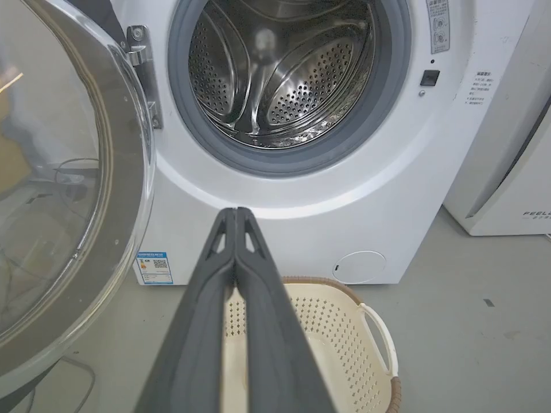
i need the depth for the spot at pixel (x=542, y=249)
(in inches)
Approx. 34 inches
What's the length of the vector from the spot at pixel (x=542, y=249) to the spot at pixel (x=479, y=226), in inches?
Approx. 8 inches
How far back from the lens is the spot at pixel (x=489, y=288), in inches?
Approx. 29 inches
How far is the spot at pixel (x=278, y=108) located from the spot at pixel (x=264, y=82), in inches?
Approx. 3 inches
How far from the camera would you say the spot at pixel (x=416, y=84) is, in inches?
Approx. 17 inches
Work out how far the spot at pixel (x=416, y=84) is from the spot at pixel (x=46, y=396). (in inches)
Approx. 32 inches
is the spot at pixel (x=264, y=82) more distant from the lens than the spot at pixel (x=46, y=396)
Yes
